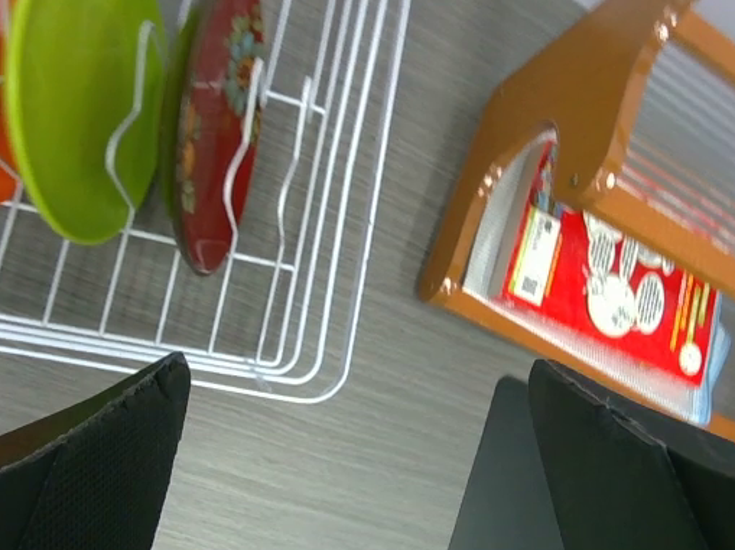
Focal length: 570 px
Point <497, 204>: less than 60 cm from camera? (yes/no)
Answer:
Yes.
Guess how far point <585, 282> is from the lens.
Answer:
About 41.6 cm.
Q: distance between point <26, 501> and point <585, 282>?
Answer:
About 40.0 cm.
